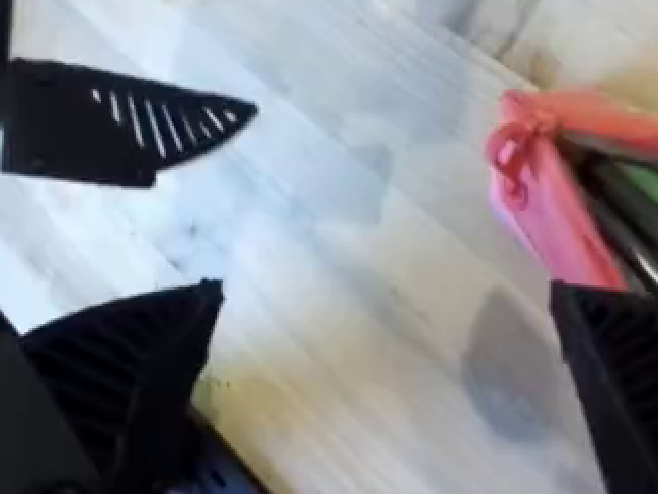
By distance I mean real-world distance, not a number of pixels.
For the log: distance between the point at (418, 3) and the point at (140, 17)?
21.7 cm
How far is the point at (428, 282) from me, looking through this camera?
41.8 cm
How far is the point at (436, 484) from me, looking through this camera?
41.0 cm
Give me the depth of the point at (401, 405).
42.2 cm
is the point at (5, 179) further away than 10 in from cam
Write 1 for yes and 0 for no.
1
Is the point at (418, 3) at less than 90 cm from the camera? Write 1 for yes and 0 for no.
1
